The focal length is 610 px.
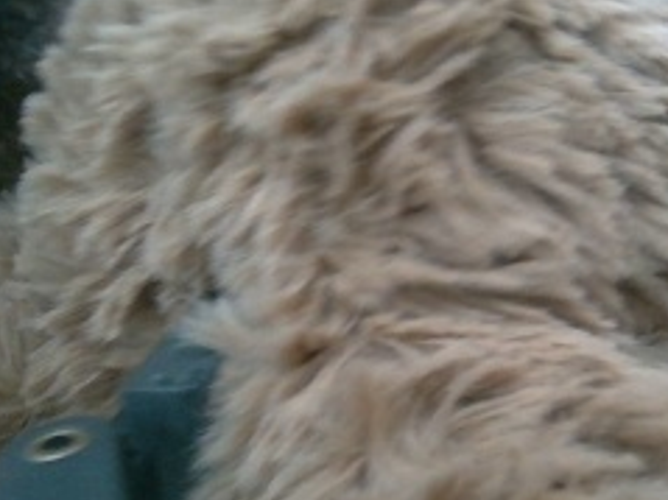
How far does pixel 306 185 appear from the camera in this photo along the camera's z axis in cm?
7.9

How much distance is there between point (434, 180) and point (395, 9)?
0.077ft

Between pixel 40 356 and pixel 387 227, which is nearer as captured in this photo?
pixel 387 227

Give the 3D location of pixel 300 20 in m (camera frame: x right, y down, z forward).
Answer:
(-0.004, -0.030, 0.082)

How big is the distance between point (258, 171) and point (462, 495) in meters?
0.047

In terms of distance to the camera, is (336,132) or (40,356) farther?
(40,356)

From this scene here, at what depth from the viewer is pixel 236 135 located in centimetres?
8.4

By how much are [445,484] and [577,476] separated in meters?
0.013

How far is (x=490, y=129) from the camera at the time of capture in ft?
0.245

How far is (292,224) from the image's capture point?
0.257ft

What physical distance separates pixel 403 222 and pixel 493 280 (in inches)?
0.52

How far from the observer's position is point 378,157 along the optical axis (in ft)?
0.251

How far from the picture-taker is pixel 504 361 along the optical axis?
65 mm

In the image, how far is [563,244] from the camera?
0.070m

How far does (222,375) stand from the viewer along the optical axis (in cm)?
7.7

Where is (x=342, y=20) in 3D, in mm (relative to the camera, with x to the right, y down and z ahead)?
(1, -30, 80)

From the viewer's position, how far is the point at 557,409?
61mm

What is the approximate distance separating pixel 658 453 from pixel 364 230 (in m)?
0.042

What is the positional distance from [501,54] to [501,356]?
39 mm

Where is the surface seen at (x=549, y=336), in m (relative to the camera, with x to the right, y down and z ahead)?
(0.025, 0.010, 0.067)

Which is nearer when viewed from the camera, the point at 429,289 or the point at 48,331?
the point at 429,289
